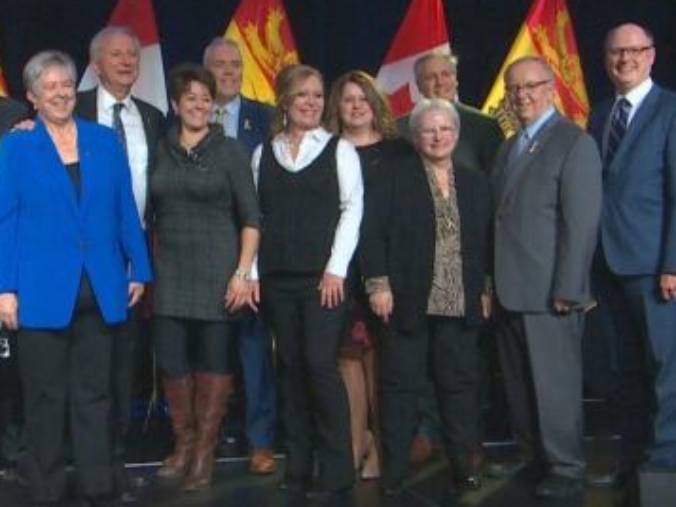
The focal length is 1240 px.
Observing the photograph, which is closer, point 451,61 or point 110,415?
point 110,415

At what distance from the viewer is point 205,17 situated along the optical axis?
20.6 ft

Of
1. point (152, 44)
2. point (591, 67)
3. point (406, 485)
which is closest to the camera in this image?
point (406, 485)

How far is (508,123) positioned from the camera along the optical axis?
5.83 metres

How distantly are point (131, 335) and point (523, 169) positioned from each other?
4.57ft

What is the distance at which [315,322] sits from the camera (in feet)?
13.1

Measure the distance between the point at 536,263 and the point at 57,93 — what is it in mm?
1628

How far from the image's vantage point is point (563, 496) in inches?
164

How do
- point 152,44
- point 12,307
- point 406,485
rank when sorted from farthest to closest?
point 152,44
point 406,485
point 12,307

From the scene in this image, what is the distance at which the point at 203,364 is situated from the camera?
418 cm

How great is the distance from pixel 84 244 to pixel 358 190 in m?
0.90

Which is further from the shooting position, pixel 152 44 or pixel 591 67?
pixel 591 67

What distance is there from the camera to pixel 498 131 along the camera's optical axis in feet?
16.0

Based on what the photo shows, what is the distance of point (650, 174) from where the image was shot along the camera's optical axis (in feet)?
13.5

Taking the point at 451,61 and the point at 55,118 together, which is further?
the point at 451,61

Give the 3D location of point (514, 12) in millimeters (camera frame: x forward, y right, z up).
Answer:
(6751, 946, 1303)

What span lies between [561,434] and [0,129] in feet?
7.19

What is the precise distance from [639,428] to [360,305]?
3.37 feet

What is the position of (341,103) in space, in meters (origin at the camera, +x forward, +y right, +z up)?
(4.12, 0.01, 0.50)

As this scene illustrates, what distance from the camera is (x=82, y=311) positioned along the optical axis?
3728 millimetres

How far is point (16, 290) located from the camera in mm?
3616

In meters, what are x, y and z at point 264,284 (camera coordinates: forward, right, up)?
(4.09, -0.24, -0.10)

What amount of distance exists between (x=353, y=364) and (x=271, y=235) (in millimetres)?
606
